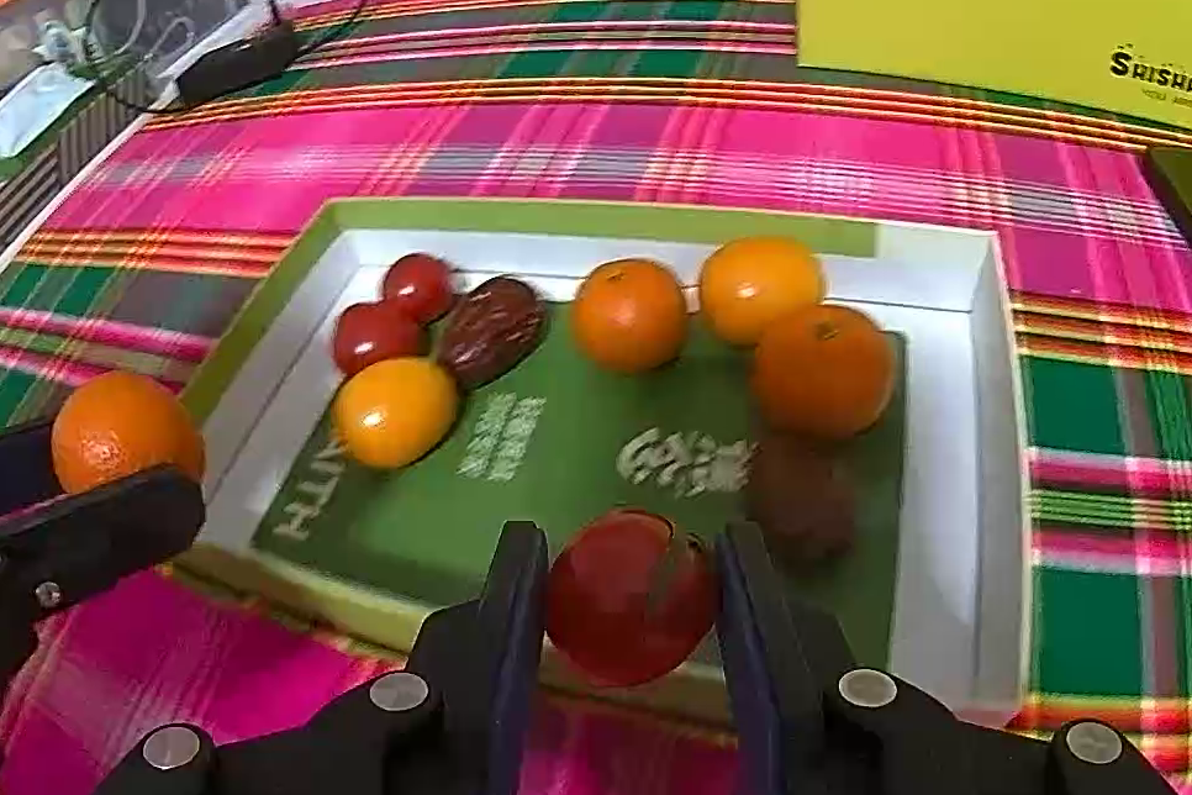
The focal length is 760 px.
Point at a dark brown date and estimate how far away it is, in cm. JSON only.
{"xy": [492, 325], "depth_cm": 24.0}
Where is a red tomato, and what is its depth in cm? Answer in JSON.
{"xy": [629, 598], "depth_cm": 10.6}
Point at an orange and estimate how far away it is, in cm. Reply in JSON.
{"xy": [116, 425], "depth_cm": 12.7}
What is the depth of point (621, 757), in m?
0.164
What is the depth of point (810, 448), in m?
0.199
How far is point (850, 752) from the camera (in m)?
0.073
